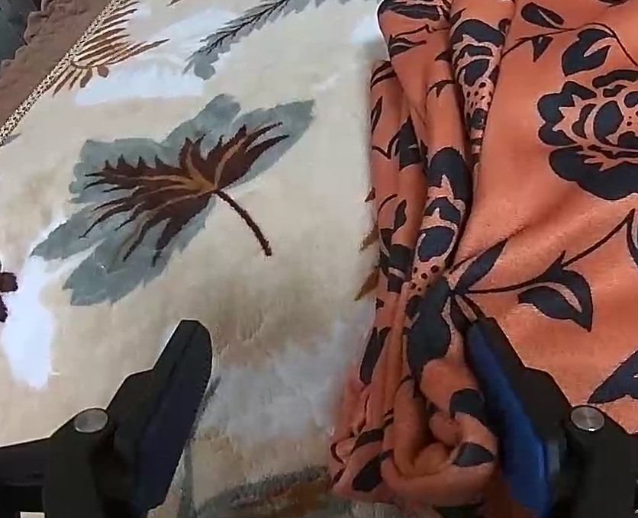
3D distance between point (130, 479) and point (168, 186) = 18 cm
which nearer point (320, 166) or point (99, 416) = point (99, 416)
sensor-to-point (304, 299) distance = 18 cm
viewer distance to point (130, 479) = 7 cm
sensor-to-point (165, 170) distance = 24 cm
